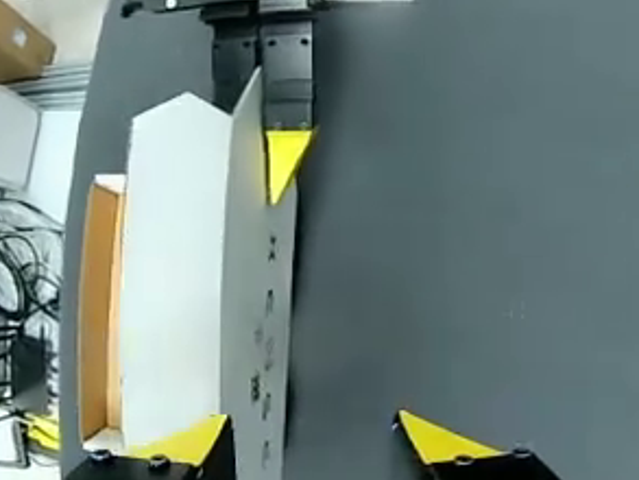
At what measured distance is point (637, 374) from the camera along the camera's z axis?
0.305 m

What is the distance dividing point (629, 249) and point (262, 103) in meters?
0.312

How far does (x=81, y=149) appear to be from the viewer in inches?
13.35

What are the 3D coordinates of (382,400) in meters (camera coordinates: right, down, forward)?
(0.045, 0.114, 0.312)

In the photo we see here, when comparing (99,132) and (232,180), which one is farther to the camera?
(99,132)

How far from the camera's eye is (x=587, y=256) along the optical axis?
317mm

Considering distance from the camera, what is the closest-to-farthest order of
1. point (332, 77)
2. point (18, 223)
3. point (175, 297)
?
1. point (175, 297)
2. point (332, 77)
3. point (18, 223)

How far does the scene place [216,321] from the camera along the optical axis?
0.489 ft

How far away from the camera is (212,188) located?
0.149 meters

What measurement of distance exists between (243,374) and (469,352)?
0.647ft

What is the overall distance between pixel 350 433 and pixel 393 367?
0.189ft

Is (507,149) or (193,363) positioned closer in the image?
(193,363)

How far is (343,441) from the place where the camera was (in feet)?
1.016

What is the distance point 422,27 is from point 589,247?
0.727 ft

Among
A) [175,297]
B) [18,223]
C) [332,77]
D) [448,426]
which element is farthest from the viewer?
[18,223]

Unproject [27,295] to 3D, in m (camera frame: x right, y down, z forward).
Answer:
(-0.729, 0.132, 0.975)

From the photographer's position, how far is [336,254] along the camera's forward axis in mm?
324

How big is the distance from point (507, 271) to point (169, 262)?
0.840 feet

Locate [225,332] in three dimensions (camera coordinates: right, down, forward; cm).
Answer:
(-3.3, 3.2, 15.5)

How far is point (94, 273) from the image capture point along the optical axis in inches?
12.07

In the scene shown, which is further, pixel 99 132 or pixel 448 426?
pixel 99 132

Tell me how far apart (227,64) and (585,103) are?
0.300 metres

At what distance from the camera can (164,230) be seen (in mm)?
145
